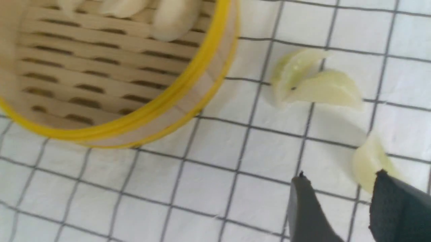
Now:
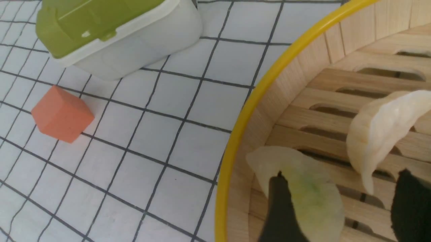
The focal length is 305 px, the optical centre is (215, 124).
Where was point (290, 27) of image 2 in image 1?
out of view
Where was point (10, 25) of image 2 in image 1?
out of view
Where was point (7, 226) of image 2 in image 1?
out of view
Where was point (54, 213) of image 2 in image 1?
out of view
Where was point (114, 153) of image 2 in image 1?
out of view
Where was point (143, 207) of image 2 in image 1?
out of view
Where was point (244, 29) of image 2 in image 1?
out of view
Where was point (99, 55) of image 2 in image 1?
out of view
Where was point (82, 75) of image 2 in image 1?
out of view
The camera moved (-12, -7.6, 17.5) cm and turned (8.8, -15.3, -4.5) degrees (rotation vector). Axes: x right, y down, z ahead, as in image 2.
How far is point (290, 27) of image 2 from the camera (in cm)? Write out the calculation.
Match in image 1: out of view, so can't triangulate
Depth by eye ≈ 24.5 cm
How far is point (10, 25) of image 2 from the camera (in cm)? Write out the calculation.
Match in image 1: out of view, so can't triangulate
Depth by eye ≈ 46.7 cm
